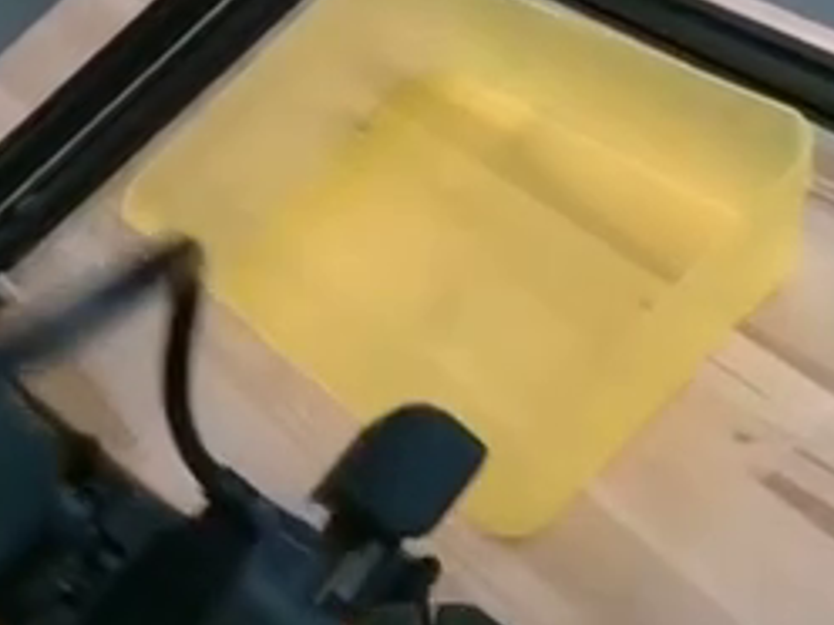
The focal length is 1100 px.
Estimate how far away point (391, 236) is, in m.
0.523
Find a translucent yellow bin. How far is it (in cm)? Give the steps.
Location: (489, 196)
Edge pixels: (323, 380), (621, 38)
Size in the image = √((621 − 323)² + (380 − 38)²) = 454 px
True size ≈ 19.1 cm
Depth = focal length × true size ÷ size in the image = 1100 × 19.1 ÷ 454 = 46.3 cm
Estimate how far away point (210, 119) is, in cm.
56.7
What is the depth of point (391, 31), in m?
0.560
